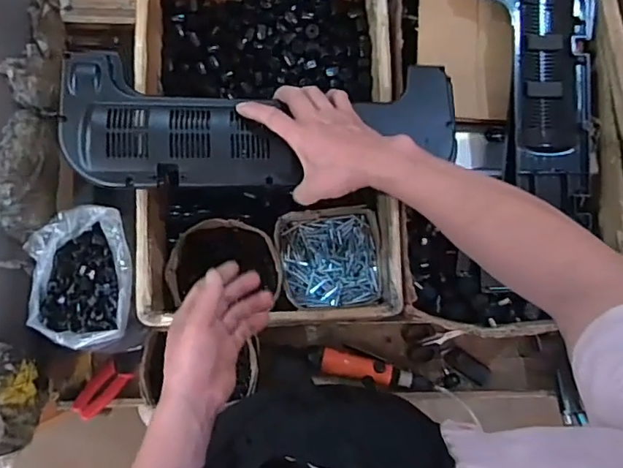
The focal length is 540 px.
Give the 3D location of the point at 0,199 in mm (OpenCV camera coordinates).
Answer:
(-400, -45, 699)

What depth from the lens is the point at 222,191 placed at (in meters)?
0.879

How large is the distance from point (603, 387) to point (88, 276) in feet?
2.007

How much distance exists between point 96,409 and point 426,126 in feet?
2.145

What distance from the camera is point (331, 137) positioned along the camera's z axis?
0.597m

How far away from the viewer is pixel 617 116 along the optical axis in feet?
2.676

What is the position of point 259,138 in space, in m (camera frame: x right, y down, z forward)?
(-0.062, -0.114, 0.652)

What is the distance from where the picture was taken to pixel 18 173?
2.284 feet

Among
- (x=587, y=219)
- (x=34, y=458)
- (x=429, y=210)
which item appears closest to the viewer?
(x=429, y=210)

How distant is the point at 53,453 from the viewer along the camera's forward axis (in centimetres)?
145.3

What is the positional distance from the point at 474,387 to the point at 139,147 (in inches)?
25.41

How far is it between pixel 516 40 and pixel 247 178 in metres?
0.470

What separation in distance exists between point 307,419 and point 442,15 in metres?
0.631

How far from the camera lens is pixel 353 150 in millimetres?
584

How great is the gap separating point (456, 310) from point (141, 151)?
19.72 inches

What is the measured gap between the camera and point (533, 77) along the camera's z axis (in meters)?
0.816

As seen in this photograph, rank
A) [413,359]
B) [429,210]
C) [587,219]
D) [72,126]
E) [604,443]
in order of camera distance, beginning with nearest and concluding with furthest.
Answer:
[604,443], [429,210], [72,126], [587,219], [413,359]

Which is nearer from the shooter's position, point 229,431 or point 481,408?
point 229,431

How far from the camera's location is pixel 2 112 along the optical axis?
709 millimetres

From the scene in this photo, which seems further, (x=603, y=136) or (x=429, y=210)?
(x=603, y=136)

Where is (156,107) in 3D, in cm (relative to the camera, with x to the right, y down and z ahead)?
(-18.4, -15.0, 64.5)

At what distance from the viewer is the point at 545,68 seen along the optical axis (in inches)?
32.36

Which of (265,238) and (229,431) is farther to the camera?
(265,238)
